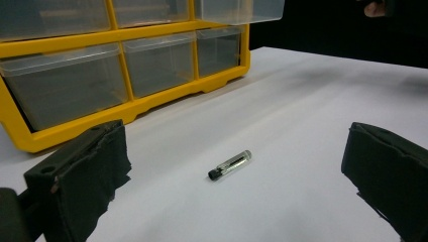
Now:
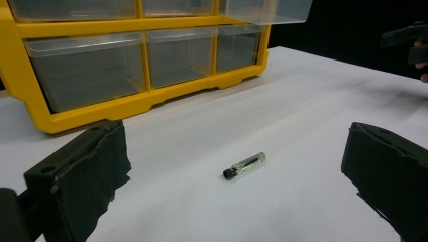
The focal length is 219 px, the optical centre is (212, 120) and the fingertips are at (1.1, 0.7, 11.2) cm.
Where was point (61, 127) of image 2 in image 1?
[43, 145]
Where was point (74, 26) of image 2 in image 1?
[47, 42]
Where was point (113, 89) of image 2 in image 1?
[96, 102]
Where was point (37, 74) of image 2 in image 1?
[14, 94]
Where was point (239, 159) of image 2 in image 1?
[224, 158]
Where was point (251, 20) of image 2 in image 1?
[228, 22]
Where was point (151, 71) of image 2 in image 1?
[133, 81]
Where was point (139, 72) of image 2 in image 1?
[121, 83]
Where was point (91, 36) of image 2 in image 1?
[66, 51]
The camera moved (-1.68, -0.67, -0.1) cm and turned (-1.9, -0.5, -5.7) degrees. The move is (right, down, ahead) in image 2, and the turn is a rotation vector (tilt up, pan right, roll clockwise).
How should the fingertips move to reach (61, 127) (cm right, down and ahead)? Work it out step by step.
In image 1: (43, 145)
Lens distortion: small
Without the rotation = (43, 145) rotated by (1.9, 0.5, 5.7) degrees = (45, 121)
Parallax in x = 45 - 61 = -16 px
Pixels from centre = 45 - 212 = -167 px
Depth = (focal length · move right - pixels from centre · move ahead) / parallax = (219 · (-1.68) - (-167) · (-0.1)) / (-16) = (-367.92 - 16.7) / (-16) = -384.62 / (-16) = 24.0 cm
Right of the camera ≈ -16.8 cm
Down from the camera ≈ 0.8 cm
From the fingertips = (right, down, depth) - fingertips = (-16.8, 0.8, 24.0) - (1.1, 0.7, 11.2) = (-17.9, 0.1, 12.8) cm
Between the fingers? no
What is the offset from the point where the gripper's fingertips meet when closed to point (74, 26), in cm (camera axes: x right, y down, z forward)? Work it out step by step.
In image 1: (47, 42)
Lens distortion: small
Without the rotation = (47, 42) rotated by (1.9, 0.5, 5.7) degrees = (57, 18)
Parallax in x = 57 - 74 = -17 px
Pixels from centre = 57 - 212 = -155 px
Depth = (focal length · move right - pixels from centre · move ahead) / parallax = (219 · (-1.68) - (-155) · (-0.1)) / (-17) = (-367.92 - 15.5) / (-17) = -383.42 / (-17) = 22.6 cm
Right of the camera ≈ -14.5 cm
Down from the camera ≈ -9.8 cm
From the fingertips = (right, down, depth) - fingertips = (-14.5, -9.8, 22.6) - (1.1, 0.7, 11.2) = (-15.6, -10.5, 11.4) cm
Between the fingers? no
